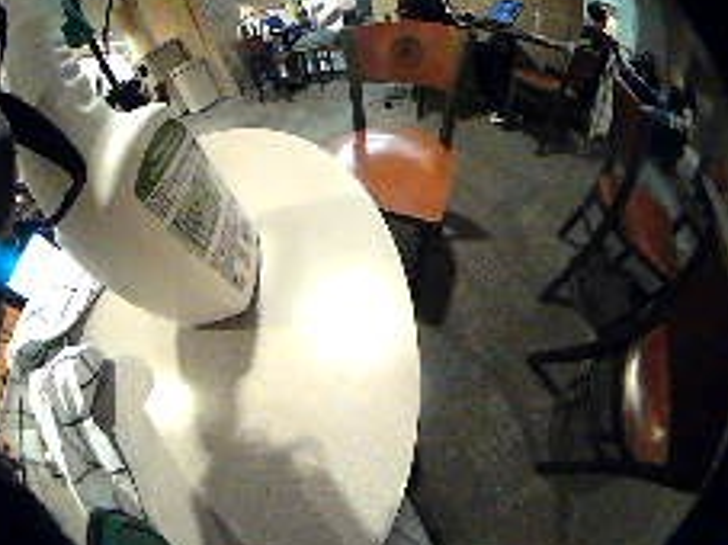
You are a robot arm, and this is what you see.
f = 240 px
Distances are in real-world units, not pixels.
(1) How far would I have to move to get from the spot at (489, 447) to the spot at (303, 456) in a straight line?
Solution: 88.9 centimeters
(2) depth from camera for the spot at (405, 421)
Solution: 12.3 centimeters
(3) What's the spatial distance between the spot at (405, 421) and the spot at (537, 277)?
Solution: 117.9 centimeters
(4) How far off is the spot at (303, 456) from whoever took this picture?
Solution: 11.4 centimeters
